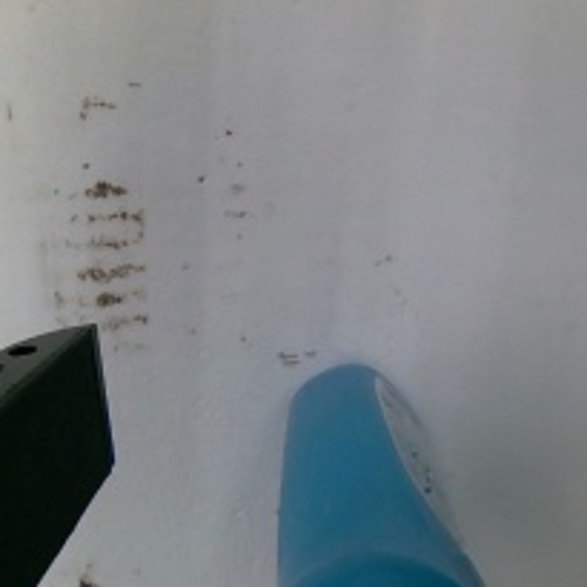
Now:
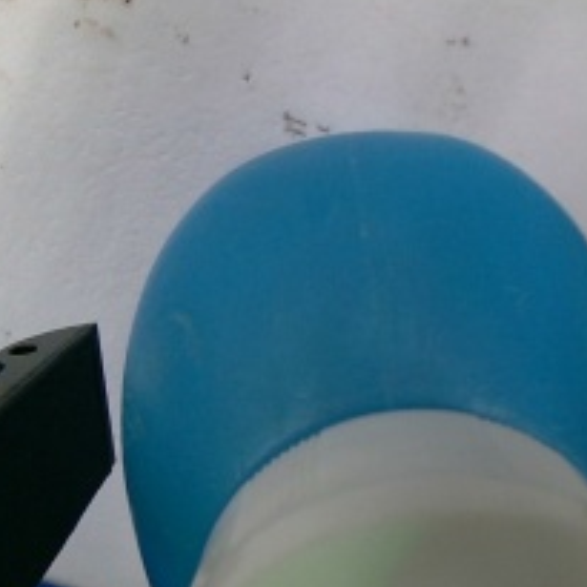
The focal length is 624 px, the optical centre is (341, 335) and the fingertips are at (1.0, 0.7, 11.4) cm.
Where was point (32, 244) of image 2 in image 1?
[137, 501]
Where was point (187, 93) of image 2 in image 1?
[205, 366]
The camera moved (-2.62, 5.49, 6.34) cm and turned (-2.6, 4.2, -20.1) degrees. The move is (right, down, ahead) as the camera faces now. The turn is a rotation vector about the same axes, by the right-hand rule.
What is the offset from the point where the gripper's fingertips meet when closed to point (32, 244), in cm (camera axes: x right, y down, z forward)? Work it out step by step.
In image 1: (137, 501)
Lens distortion: small
With the camera's turn undone = (137, 501) rotated by (2.6, -4.2, 20.1) degrees = (47, 386)
Shift in y = 386 - 244 = 142 px
Pixels from centre = 386 - 335 = 51 px
Depth = (focal length × move down - pixels from centre × move ahead) / shift = (624 × 5.49 - 51 × 6.34) / 142 = (3425.76 - 323.34) / 142 = 3102.42 / 142 = 21.8 cm
Right of the camera = (x - centre x) × depth / focal length = (32 - 341) × 21.8 / 624 = -10.8 cm
Down from the camera = (y - centre y) × depth / focal length = (244 - 335) × 21.8 / 624 = -3.2 cm
Offset = (right, down, depth) - fingertips = (-10.8, -3.2, 21.8) - (1.0, 0.7, 11.4) = (-11.8, -3.9, 10.4) cm
If I closed now, would that point be between the fingertips? no
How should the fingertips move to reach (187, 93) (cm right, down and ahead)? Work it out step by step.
In image 1: (205, 366)
Lens distortion: small
With the camera's turn undone = (205, 366) rotated by (2.6, -4.2, 20.1) degrees = (160, 281)
Shift in y = 281 - 93 = 188 px
Pixels from centre = 281 - 335 = -54 px
Depth = (focal length × move down - pixels from centre × move ahead) / shift = (624 × 5.49 - (-54) × 6.34) / 188 = (3425.76 - (-342.36)) / 188 = 3768.12 / 188 = 20.0 cm
Right of the camera = (x - centre x) × depth / focal length = (187 - 341) × 20.0 / 624 = -4.9 cm
Down from the camera = (y - centre y) × depth / focal length = (93 - 335) × 20.0 / 624 = -7.8 cm
Offset = (right, down, depth) - fingertips = (-4.9, -7.8, 20.0) - (1.0, 0.7, 11.4) = (-5.9, -8.5, 8.6) cm
If I closed now, would that point be between the fingertips? no
